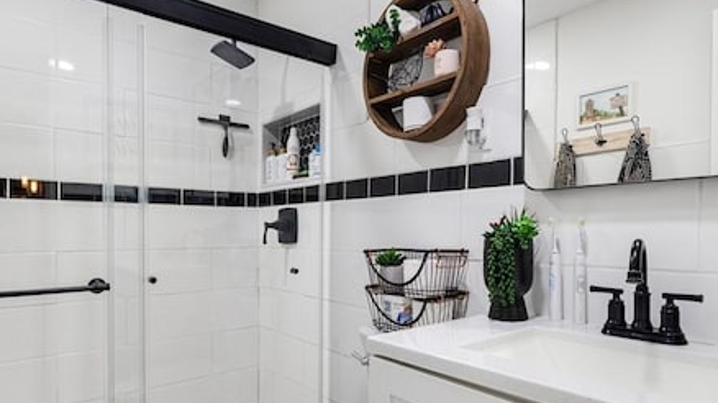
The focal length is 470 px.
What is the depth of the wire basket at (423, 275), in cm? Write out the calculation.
Opposite edges: (368, 272), (466, 273)
True span ≈ 28.6 cm
Span in the image = sqrt((466 - 368)^2 + (273 - 272)^2) = 98 px
Distance = focal length * true span / span in the image = 470 * 28.6 / 98 = 137.2 cm
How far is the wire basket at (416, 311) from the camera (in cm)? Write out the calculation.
Opposite edges: (368, 308), (466, 313)
True span ≈ 28.4 cm
Span in the image = sqrt((466 - 368)^2 + (313 - 308)^2) = 98 px
Distance = focal length * true span / span in the image = 470 * 28.4 / 98 = 136.2 cm
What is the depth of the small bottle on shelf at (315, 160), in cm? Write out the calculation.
Opposite edges: (315, 143), (315, 177)
True span ≈ 14.3 cm
Span in the image = 177 - 143 = 34 px
Distance = focal length * true span / span in the image = 470 * 14.3 / 34 = 197.7 cm
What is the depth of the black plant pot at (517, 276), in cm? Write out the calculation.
Opposite edges: (516, 243), (514, 322)
True span ≈ 19.3 cm
Span in the image = sqrt((516 - 514)^2 + (322 - 243)^2) = 79 px
Distance = focal length * true span / span in the image = 470 * 19.3 / 79 = 114.8 cm
